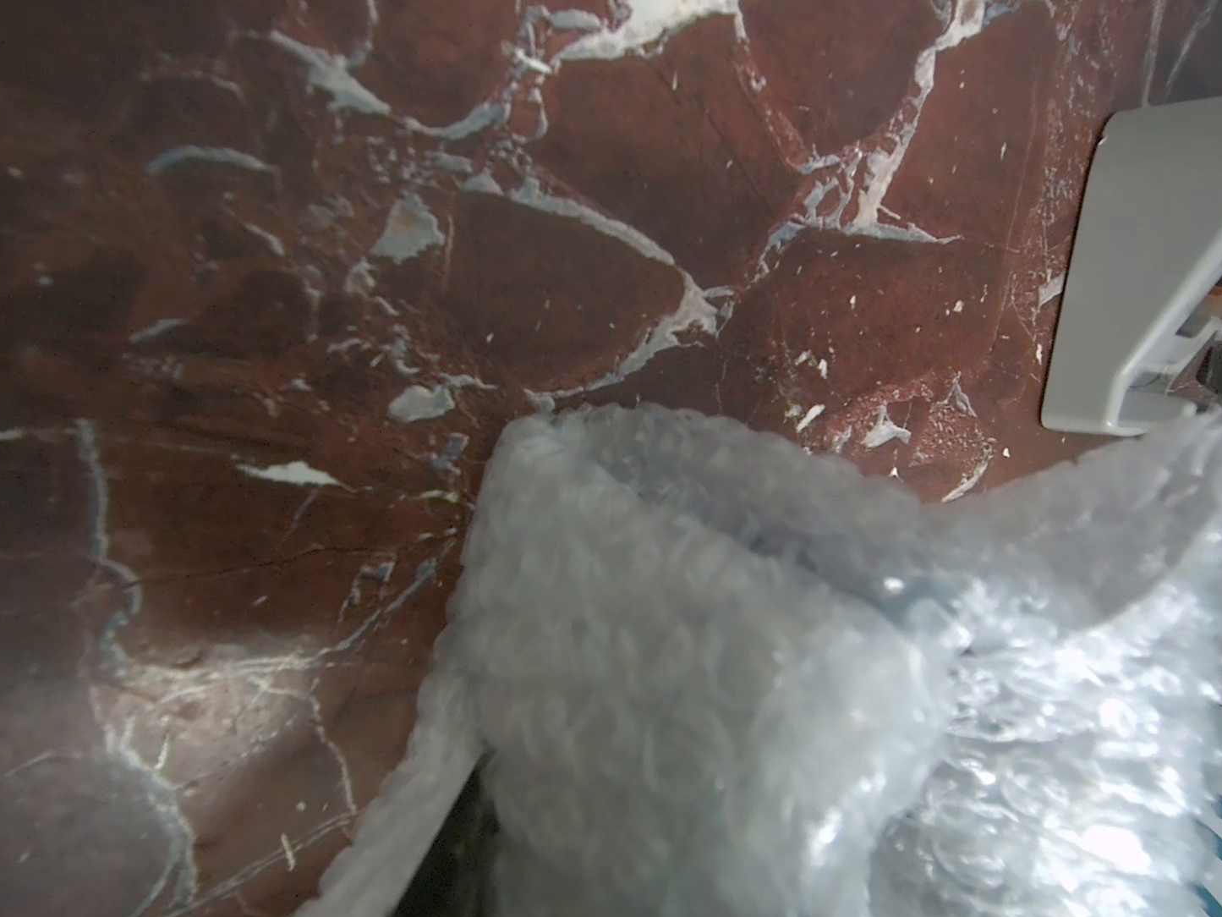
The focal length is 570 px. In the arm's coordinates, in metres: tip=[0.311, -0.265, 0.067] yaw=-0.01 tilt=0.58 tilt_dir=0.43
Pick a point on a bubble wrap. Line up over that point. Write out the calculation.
Bubble wrap: at (716, 747)
Spot straight below the gripper: (486, 632)
Error right in the picture ≈ 0.001 m
Error up in the picture ≈ 0.024 m (as if seen from straight overhead; perspective puts the point's pixel below the landing spot)
Picture right, in the arm's axes = (cos(yaw), sin(yaw)) = (cos(-0.01), sin(-0.01)) = (1.000, -0.010)
Picture up, in the arm's axes = (-sin(yaw), cos(yaw)) = (0.010, 1.000)
Move = error right · picture right + error up · picture up = 0.001 · (1.000, -0.010) + 0.024 · (0.010, 1.000) = (0.001, 0.024) m
New position = tip + move = (0.311, -0.265) + (0.001, 0.024) = (0.312, -0.241) m
Length of the move = √(0.001² + 0.024²) = 0.024 m
Lined up already (within 0.02 m)? 0.024 ≥ 0.02, so no
